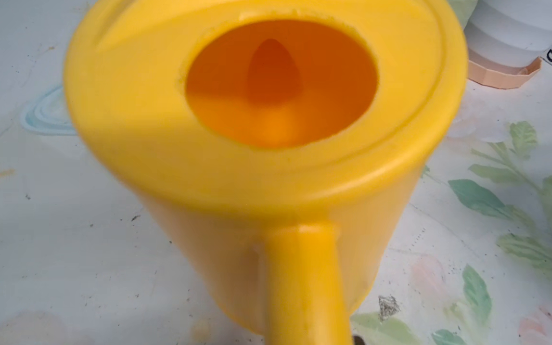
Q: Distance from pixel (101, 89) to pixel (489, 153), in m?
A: Approx. 0.313 metres
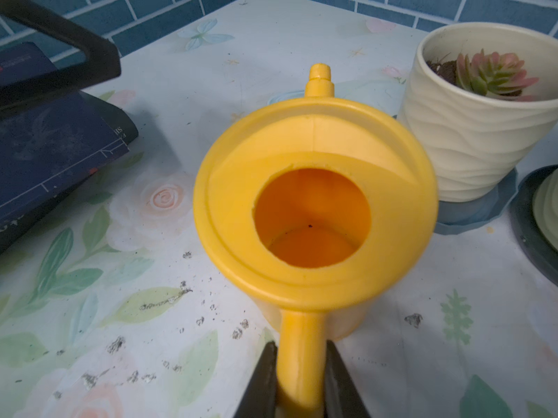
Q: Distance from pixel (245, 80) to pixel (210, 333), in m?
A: Approx. 0.328 metres
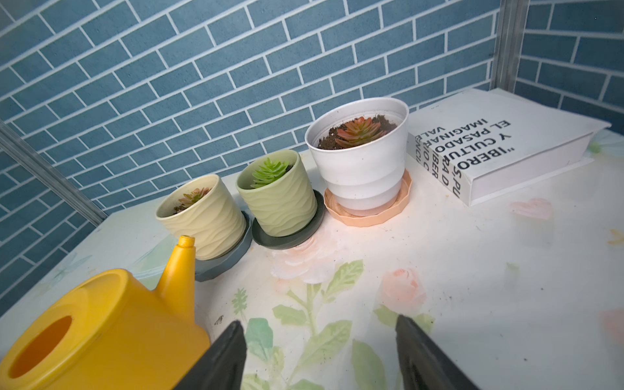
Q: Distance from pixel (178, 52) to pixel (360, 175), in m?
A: Approx. 0.517 metres
